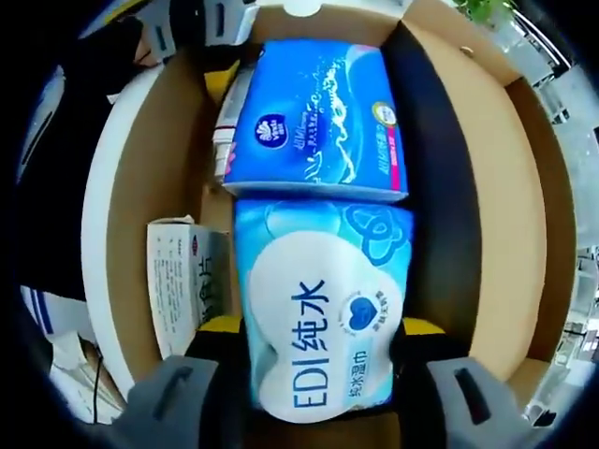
1. So which is further, the spot at pixel x=197, y=174 or the spot at pixel x=453, y=188?
the spot at pixel x=197, y=174
2. The spot at pixel x=262, y=216: less than 6 cm from camera?
no
3. How far would I have to move to get from the spot at pixel x=365, y=126 to the spot at pixel x=262, y=216 in a straight line? No need to be exact.
about 7 cm
